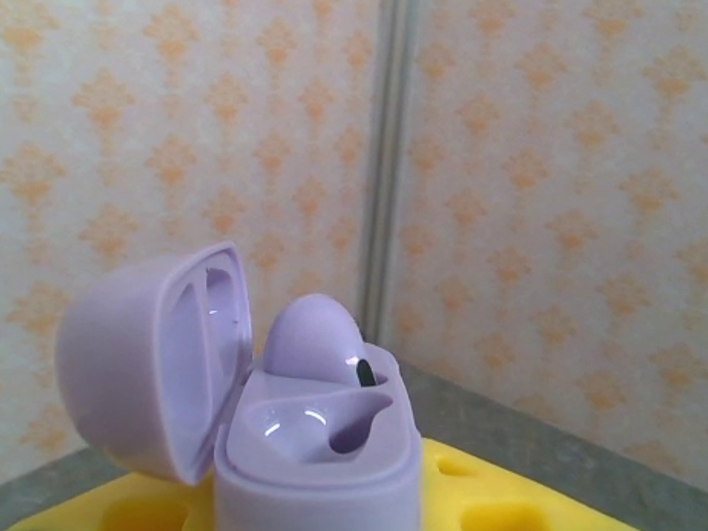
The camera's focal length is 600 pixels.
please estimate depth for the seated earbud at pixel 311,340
7.6 centimeters
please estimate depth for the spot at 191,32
57.7 centimeters
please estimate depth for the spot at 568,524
6.7 centimeters
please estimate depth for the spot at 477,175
79.2 centimeters
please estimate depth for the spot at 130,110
54.8 centimeters
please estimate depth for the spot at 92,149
52.9 centimeters
